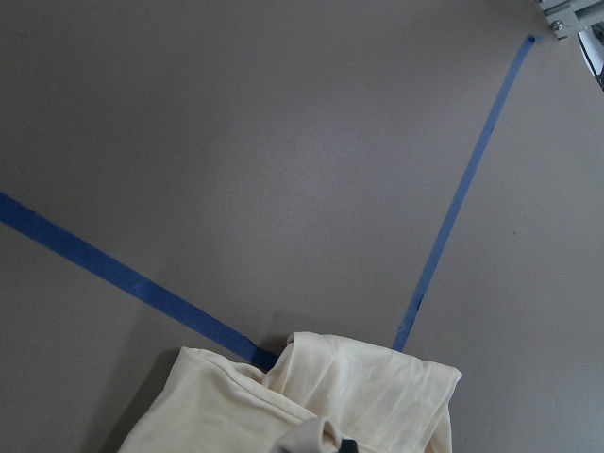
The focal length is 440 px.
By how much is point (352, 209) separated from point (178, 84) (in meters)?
0.12

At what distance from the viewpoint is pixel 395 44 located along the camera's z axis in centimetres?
29.5

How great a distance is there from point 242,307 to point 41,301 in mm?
92

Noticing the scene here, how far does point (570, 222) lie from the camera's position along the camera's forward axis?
410mm

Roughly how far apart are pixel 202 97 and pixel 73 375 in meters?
0.14

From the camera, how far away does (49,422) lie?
18.3 centimetres

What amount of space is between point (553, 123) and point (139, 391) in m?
0.40

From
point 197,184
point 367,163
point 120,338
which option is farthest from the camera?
point 367,163

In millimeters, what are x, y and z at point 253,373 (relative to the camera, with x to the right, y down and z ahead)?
(-26, 75, 230)

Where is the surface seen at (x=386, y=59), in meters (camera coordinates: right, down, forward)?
(0.055, -0.112, 0.290)

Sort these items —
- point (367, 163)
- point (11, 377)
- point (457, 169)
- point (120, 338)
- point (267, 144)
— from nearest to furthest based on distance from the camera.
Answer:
point (11, 377) < point (120, 338) < point (267, 144) < point (367, 163) < point (457, 169)

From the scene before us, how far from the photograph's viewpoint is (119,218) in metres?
0.20

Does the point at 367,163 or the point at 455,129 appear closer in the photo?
the point at 367,163

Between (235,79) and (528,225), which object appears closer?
(235,79)

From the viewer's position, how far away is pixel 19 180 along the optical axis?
7.07 inches

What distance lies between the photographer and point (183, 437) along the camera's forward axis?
20.7 cm

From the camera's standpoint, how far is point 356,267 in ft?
0.90

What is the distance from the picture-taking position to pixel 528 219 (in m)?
0.37

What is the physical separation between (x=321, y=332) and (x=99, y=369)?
4.73 inches

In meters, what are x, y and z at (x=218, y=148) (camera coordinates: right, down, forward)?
(-0.043, -0.041, 0.226)

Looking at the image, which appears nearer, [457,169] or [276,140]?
[276,140]

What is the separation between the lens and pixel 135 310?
0.20 metres

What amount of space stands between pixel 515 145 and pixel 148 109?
297 mm
